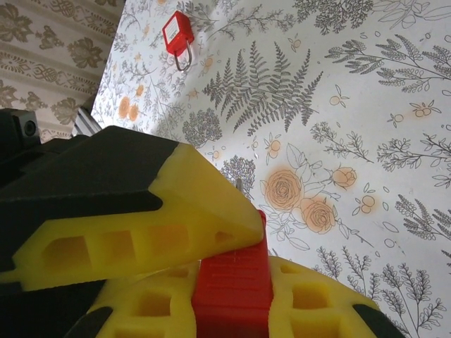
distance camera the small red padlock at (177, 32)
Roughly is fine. It's roughly 37 cm from the lens.
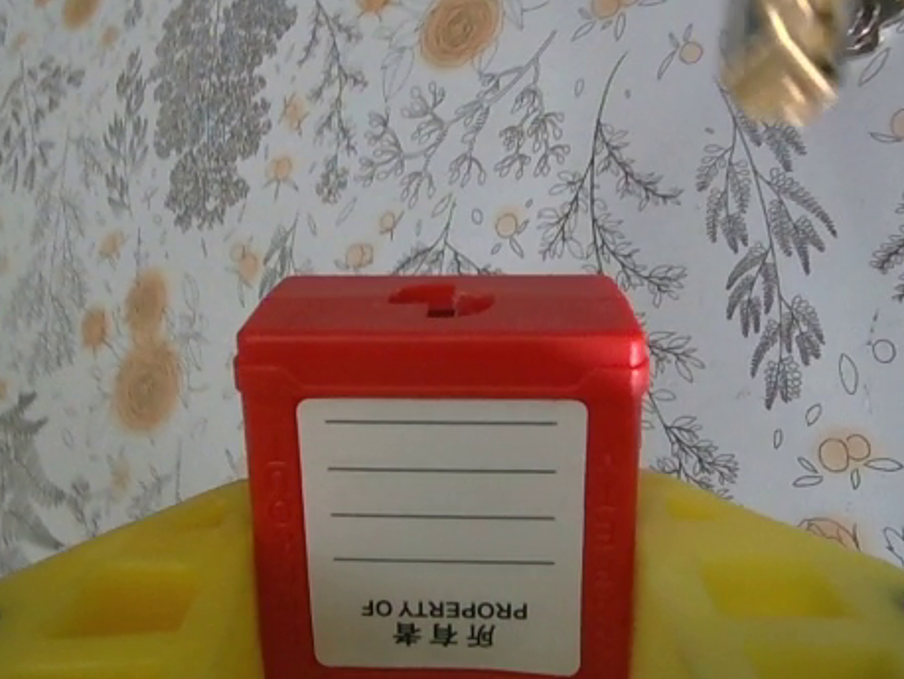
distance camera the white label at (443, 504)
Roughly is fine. It's roughly 7 cm from the lens.
